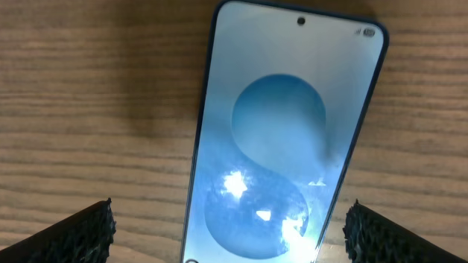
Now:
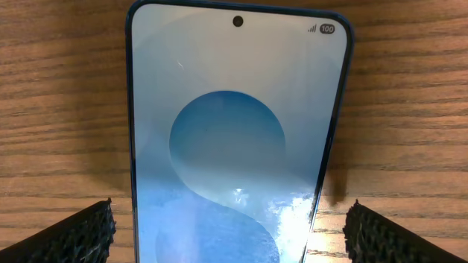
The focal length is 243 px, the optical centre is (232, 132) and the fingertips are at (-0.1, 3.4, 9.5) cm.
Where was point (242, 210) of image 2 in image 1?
[283, 175]
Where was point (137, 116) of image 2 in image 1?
[209, 89]
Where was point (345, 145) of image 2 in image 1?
[371, 128]
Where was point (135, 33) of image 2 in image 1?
[219, 23]
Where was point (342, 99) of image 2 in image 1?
[373, 91]
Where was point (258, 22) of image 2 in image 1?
[317, 23]
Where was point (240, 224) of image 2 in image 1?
[280, 187]
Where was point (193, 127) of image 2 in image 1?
[254, 101]
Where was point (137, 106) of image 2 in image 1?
[211, 80]
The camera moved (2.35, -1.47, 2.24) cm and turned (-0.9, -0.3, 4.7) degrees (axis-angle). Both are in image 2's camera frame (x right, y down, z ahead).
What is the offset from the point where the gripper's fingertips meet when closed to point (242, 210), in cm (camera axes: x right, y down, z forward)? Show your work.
In image 1: (283, 175)
Lens distortion: small
Corrected for the turn = (283, 175) rotated by (0.9, 0.3, -4.7) degrees = (287, 167)
Shift in x = 287 - 242 = 45 px
Pixels from centre = 287 - 232 = 55 px
Depth = (focal length · move right - pixels from centre · move ahead) / shift = (243 · 2.35 - 55 · 2.24) / 45 = (571.05 - 123.2) / 45 = 447.85 / 45 = 10.0 cm
Right of the camera = (x - centre x) · depth / focal length = (242 - 232) · 10.0 / 243 = 0.4 cm
Down from the camera = (y - centre y) · depth / focal length = (210 - 132) · 10.0 / 243 = 3.2 cm
From the fingertips = (right, down, depth) - fingertips = (0.4, 3.2, 10.0) - (-0.1, 3.4, 9.5) = (0.5, -0.2, 0.5) cm
Would the fingertips close on that exact spot? yes
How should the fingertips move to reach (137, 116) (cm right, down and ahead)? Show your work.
In image 1: (209, 89)
Lens distortion: small
Corrected for the turn = (209, 89) rotated by (0.9, 0.3, -4.7) degrees = (207, 87)
Shift in x = 207 - 137 = 70 px
Pixels from centre = 207 - 232 = -25 px
Depth = (focal length · move right - pixels from centre · move ahead) / shift = (243 · 2.35 - (-25) · 2.24) / 70 = (571.05 - (-56)) / 70 = 627.05 / 70 = 9.0 cm
Right of the camera = (x - centre x) · depth / focal length = (137 - 232) · 9.0 / 243 = -3.5 cm
Down from the camera = (y - centre y) · depth / focal length = (116 - 132) · 9.0 / 243 = -0.6 cm
From the fingertips = (right, down, depth) - fingertips = (-3.5, -0.6, 9.0) - (-0.1, 3.4, 9.5) = (-3.4, -4.0, -0.5) cm
Would the fingertips close on that exact spot? no
